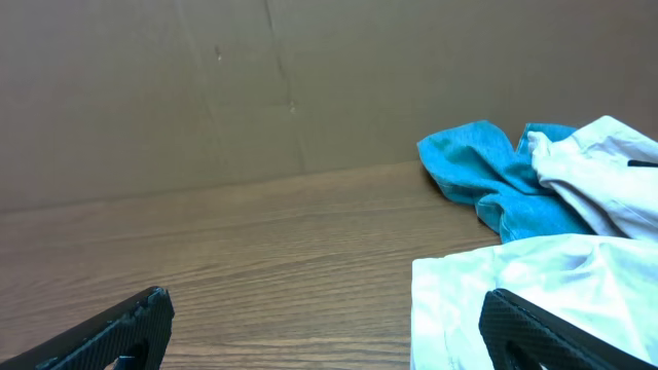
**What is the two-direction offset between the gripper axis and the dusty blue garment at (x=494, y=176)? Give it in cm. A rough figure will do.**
Right by 21 cm; down by 10 cm

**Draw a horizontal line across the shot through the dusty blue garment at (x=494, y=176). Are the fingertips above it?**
No

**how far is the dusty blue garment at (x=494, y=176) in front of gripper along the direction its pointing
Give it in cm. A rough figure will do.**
32 cm

